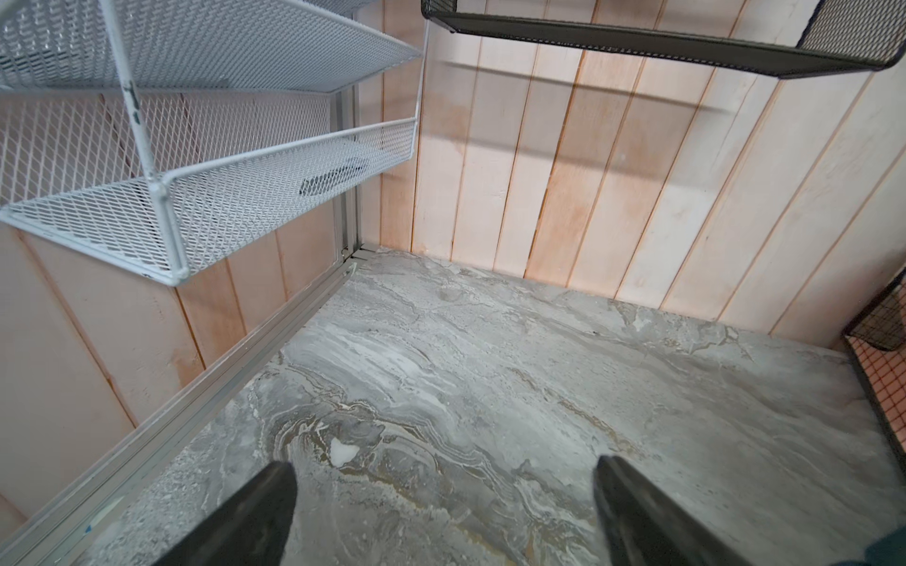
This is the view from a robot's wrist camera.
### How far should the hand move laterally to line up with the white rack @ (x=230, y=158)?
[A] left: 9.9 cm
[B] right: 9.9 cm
A

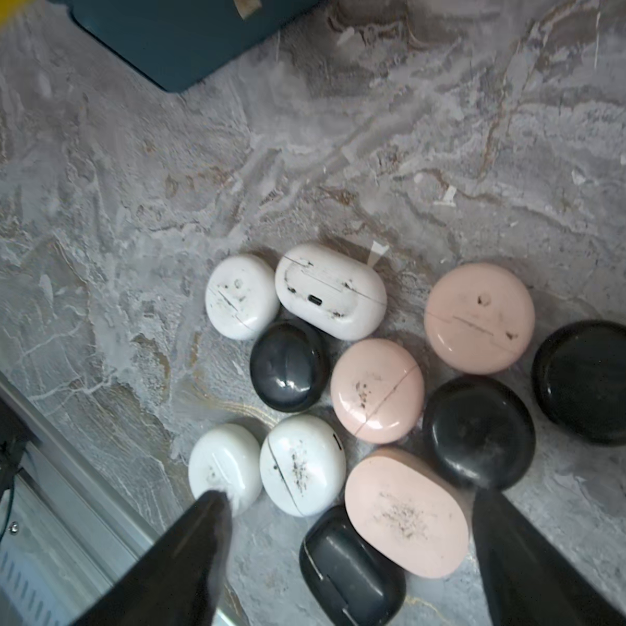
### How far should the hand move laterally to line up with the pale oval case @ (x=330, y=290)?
left: 1.4 cm

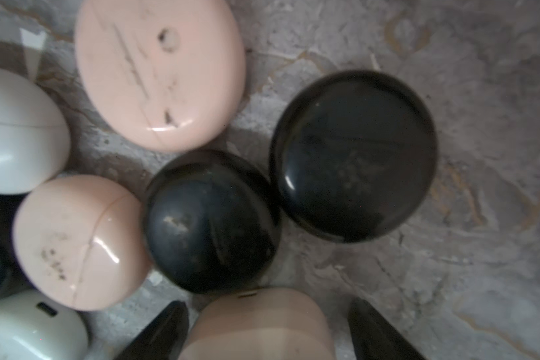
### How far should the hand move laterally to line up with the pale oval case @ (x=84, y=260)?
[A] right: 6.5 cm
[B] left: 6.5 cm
B

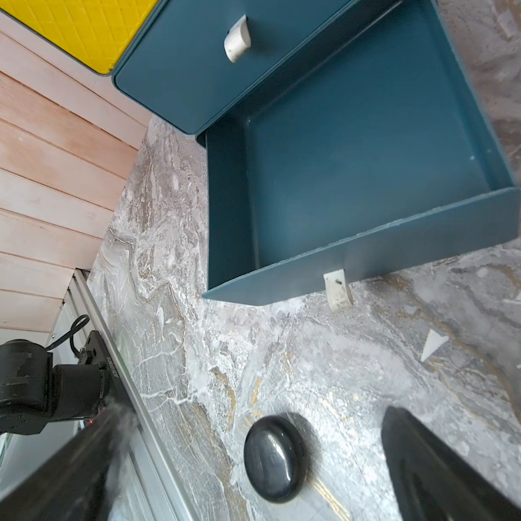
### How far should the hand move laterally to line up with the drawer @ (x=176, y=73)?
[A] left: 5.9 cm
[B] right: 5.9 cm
A

